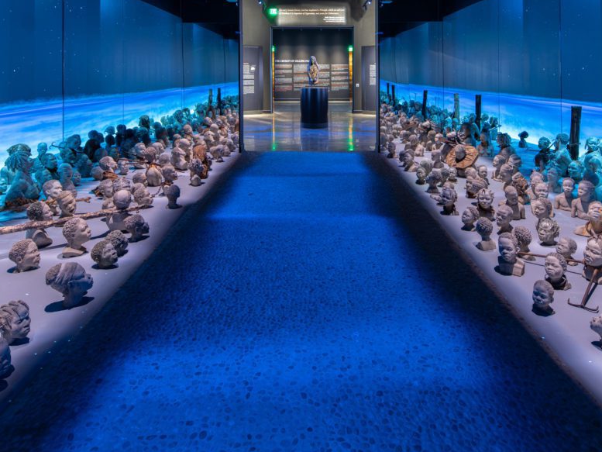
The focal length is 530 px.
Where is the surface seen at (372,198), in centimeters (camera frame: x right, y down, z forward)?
(73, -29, 543)

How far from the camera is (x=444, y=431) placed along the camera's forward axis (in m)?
1.77

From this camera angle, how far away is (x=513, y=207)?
4.41m

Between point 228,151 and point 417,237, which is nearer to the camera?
point 417,237

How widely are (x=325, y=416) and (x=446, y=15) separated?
843 centimetres

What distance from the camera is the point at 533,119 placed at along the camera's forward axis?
7924 millimetres

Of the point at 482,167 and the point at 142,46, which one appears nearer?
the point at 482,167

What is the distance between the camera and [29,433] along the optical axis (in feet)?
5.85

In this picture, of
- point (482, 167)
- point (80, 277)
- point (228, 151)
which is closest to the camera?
point (80, 277)

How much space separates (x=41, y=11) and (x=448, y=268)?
5672 millimetres

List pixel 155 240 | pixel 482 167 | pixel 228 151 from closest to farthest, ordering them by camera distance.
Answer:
1. pixel 155 240
2. pixel 482 167
3. pixel 228 151

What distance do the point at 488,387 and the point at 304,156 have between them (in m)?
6.29

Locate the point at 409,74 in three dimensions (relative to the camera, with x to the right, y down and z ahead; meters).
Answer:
(1.90, -2.65, 9.23)

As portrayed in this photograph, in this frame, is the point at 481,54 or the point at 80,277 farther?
the point at 481,54

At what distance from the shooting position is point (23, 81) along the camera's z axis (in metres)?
5.96

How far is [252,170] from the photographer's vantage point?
7.03 m

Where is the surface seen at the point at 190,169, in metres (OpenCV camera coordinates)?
(-1.27, -0.65, 6.13)

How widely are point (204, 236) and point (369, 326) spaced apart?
77.9 inches

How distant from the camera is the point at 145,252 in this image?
3753mm

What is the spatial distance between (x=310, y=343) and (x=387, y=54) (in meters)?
7.25

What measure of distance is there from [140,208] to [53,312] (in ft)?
7.57

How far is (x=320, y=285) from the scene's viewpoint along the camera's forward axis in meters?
3.11

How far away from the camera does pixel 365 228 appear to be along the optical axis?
4.33 metres
